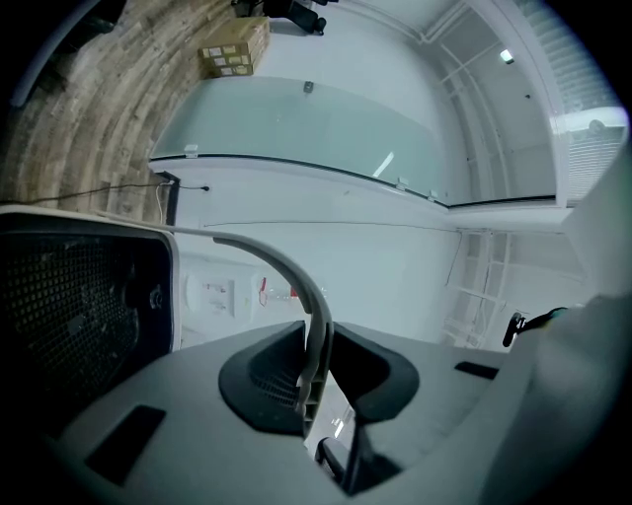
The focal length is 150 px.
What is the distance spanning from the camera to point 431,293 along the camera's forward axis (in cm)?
141.6

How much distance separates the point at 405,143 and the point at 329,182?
73.4cm

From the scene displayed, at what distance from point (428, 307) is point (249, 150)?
2.185m

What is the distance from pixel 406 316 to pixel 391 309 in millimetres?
258

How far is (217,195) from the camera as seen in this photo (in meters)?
0.924

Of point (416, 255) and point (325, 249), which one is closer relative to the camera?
point (325, 249)

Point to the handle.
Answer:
(295, 281)

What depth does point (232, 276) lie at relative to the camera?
77.1 cm

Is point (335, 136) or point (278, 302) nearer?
point (335, 136)

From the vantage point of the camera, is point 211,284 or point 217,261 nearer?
point 211,284

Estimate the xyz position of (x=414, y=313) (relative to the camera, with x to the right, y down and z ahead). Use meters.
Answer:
(1.074, 0.681, 1.390)

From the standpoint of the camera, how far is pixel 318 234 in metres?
1.098

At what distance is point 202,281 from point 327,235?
2.916 feet

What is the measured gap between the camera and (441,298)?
1.477 meters

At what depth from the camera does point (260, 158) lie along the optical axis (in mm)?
706

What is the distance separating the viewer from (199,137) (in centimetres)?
60.2

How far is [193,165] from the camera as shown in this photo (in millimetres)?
654

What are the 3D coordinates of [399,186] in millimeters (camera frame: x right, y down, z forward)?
(569, -438, 893)
